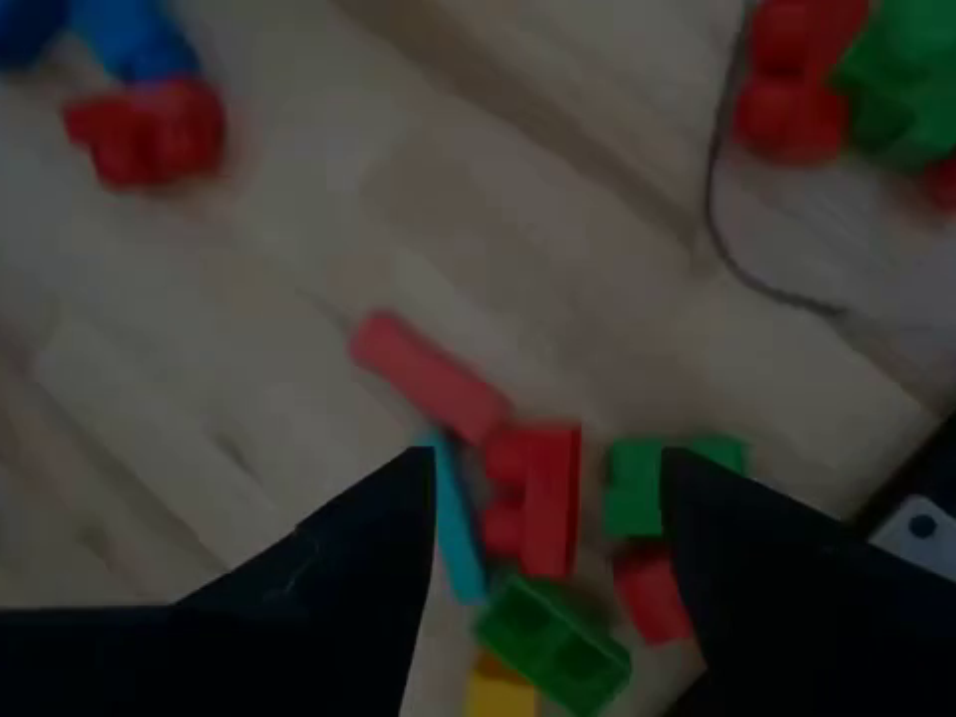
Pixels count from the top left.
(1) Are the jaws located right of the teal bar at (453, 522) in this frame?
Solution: yes
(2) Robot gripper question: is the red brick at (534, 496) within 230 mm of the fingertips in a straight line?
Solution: yes
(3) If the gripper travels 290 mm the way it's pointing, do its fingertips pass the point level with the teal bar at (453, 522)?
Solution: yes
